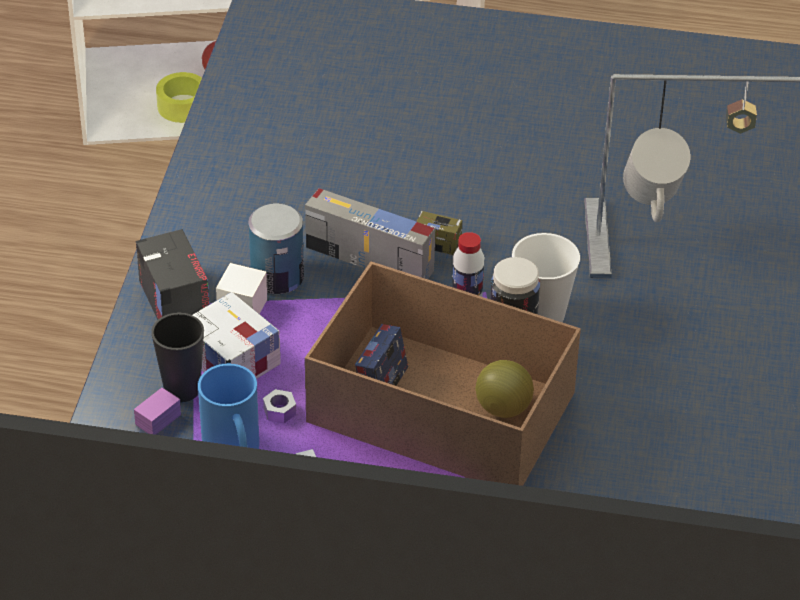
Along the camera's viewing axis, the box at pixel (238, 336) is 9.8 feet out.
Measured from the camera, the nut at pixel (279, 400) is 9.8 feet away.
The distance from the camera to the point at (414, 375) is 9.9 feet.
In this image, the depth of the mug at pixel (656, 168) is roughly 10.1 feet.
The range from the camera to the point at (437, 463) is 9.5 feet.
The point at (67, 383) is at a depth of 13.4 feet.
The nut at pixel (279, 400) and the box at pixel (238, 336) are 0.3 feet apart.
